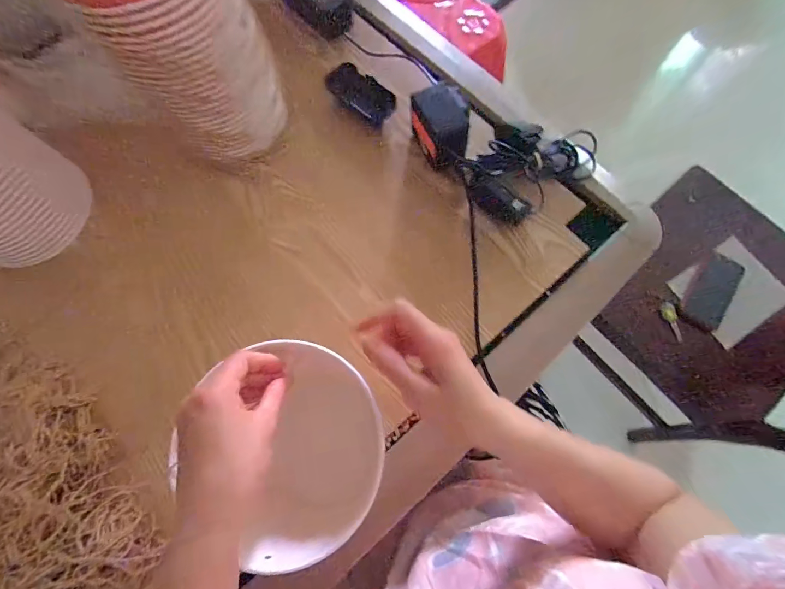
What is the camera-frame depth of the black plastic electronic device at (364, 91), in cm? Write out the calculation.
Edges: (328, 72), (391, 115)
Real span across the line of sight ≈ 10.9 cm
Span in pixels = sqrt((391 - 328)^2 + (115 - 72)^2) = 76 px
Focal length ≈ 380 px
Distance from the camera = focal length * real span / span in pixels = 380 * 10.9 / 76 = 54.5 cm
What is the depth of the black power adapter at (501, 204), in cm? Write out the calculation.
Edges: (471, 181), (525, 219)
Real span across the line of sight ≈ 8.3 cm
Span in pixels = sqrt((525 - 471)^2 + (219 - 181)^2) = 66 px
Distance from the camera = focal length * real span / span in pixels = 380 * 8.3 / 66 = 47.8 cm
